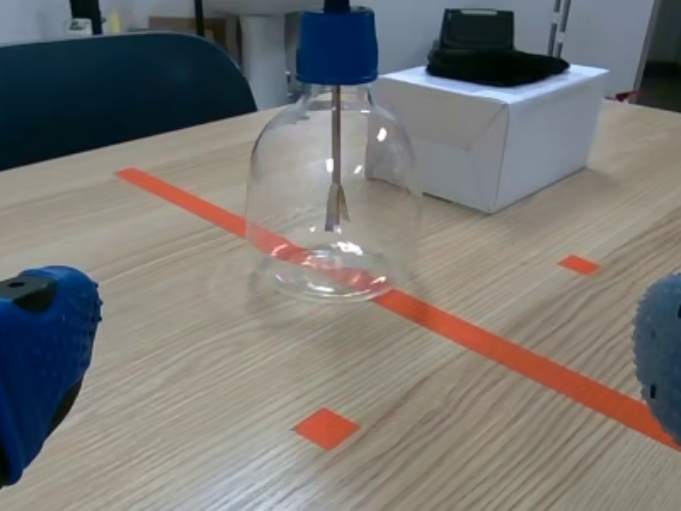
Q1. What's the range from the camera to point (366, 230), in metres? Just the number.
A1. 0.330

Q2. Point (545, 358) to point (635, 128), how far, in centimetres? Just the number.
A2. 45.4

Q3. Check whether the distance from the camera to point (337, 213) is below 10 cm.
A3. No.

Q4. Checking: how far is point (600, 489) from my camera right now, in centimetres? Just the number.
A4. 24.0

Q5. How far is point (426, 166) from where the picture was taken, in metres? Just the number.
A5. 0.495

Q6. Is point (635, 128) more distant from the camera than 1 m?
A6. No.

